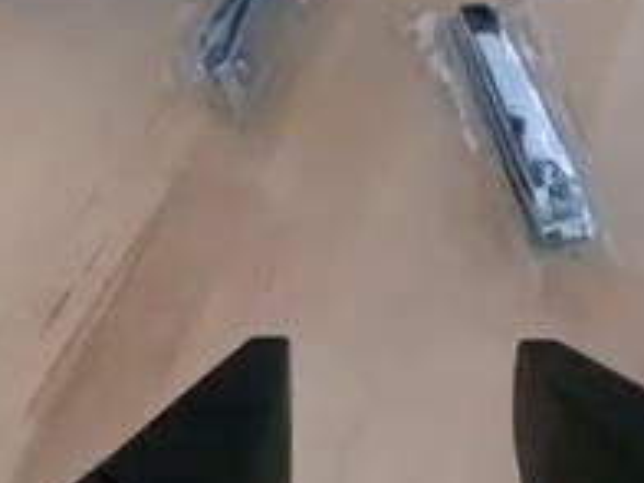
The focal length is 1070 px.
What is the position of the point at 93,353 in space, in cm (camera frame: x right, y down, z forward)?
(-5.2, 2.5, 24.4)

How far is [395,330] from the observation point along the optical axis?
25.4 cm

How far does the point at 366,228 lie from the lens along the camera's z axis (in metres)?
0.27

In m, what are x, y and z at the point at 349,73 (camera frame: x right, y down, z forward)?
(0.007, -0.046, 0.290)

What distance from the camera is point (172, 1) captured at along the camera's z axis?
297 mm

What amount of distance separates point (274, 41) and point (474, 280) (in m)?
0.09

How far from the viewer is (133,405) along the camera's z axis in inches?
9.41

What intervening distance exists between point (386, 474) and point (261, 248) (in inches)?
2.48

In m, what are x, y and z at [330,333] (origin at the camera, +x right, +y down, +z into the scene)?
(0.002, 0.021, 0.252)

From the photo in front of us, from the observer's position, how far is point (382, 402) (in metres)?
0.24

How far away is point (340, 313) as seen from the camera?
0.836 feet

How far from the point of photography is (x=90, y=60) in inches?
11.22

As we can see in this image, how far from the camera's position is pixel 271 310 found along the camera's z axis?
0.832ft

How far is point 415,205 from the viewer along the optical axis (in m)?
0.27
